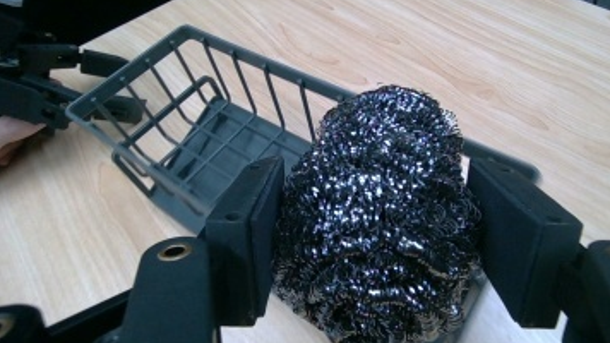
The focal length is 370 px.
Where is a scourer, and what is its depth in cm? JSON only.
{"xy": [377, 261], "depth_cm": 8.1}
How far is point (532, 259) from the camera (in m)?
0.076
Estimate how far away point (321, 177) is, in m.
0.092
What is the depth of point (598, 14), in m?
0.362
